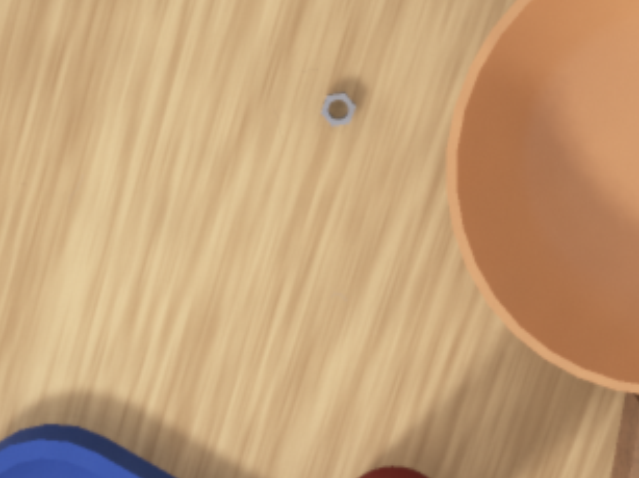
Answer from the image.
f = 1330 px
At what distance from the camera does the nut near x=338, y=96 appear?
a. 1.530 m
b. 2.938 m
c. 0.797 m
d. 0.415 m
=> d. 0.415 m
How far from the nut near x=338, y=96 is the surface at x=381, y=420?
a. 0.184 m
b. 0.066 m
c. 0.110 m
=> c. 0.110 m
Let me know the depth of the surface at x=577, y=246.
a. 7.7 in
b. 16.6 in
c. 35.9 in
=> b. 16.6 in
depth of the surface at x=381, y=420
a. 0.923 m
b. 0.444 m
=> b. 0.444 m
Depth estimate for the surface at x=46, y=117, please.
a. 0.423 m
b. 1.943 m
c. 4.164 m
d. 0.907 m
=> a. 0.423 m
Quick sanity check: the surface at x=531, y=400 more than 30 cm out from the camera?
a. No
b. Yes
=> b. Yes
